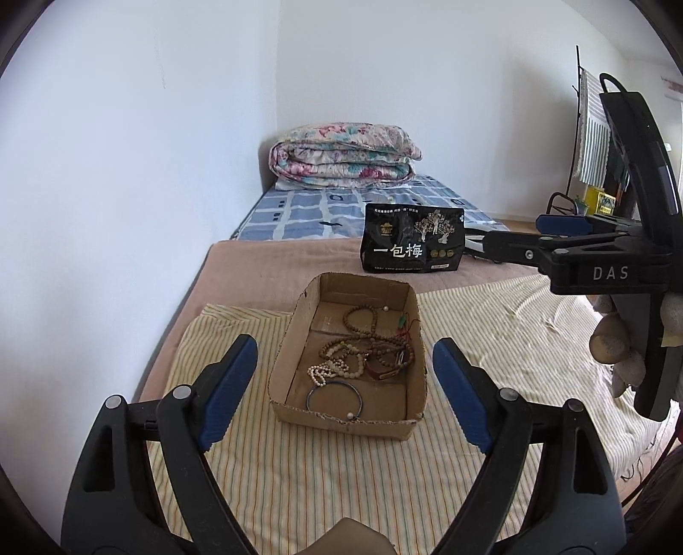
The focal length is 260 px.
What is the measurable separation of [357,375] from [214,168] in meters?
0.637

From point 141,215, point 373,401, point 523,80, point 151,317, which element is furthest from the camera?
point 523,80

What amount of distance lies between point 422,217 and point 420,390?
15.07 inches

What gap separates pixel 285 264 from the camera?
602 mm

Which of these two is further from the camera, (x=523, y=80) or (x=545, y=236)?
(x=523, y=80)

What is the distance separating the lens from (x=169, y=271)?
17.21 inches

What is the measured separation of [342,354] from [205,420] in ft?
1.059

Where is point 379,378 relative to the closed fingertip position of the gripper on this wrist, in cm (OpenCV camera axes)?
(5.1, 11.4, 20.4)

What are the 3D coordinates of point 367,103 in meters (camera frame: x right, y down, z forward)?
(0.163, -1.059, 1.436)

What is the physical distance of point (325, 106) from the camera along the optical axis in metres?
1.435

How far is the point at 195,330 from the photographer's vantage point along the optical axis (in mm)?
398

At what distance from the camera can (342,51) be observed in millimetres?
1233

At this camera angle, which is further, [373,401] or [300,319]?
[300,319]

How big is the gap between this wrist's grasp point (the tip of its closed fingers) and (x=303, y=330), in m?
0.273

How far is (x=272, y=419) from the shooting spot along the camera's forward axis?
0.283 metres

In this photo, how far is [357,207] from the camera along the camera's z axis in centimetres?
98.8

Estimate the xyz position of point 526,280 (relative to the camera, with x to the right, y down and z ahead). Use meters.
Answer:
(0.463, 0.028, 0.546)

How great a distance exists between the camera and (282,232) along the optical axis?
0.790 meters

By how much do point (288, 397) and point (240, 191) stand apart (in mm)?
783

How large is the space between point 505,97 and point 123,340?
7.729 feet

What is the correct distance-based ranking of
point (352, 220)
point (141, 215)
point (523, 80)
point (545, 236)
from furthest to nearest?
point (523, 80), point (352, 220), point (141, 215), point (545, 236)

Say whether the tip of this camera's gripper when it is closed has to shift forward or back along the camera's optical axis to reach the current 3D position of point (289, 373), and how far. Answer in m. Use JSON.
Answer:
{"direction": "forward", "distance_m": 0.193}

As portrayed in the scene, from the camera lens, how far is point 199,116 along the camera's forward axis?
1.633ft

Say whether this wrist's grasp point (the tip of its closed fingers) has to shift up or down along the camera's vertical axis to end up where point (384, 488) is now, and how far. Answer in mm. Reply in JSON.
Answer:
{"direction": "down", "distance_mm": 205}

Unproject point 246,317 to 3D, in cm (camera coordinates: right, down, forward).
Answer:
(-16.9, 8.5, 43.8)

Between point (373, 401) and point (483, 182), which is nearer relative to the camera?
point (373, 401)

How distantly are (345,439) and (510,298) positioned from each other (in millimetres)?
451
